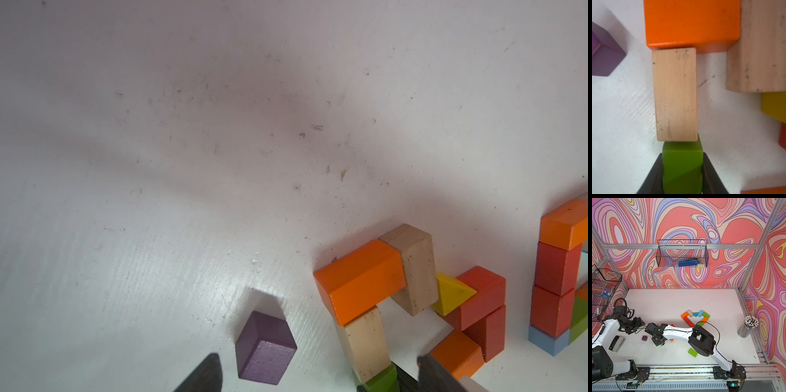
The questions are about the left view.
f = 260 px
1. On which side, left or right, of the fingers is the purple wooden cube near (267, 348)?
Left.
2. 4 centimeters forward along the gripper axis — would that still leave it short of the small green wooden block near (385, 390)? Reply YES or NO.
YES.
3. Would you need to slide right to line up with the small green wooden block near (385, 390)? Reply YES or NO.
YES.
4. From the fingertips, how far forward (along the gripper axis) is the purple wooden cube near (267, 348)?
~4.9 centimeters.
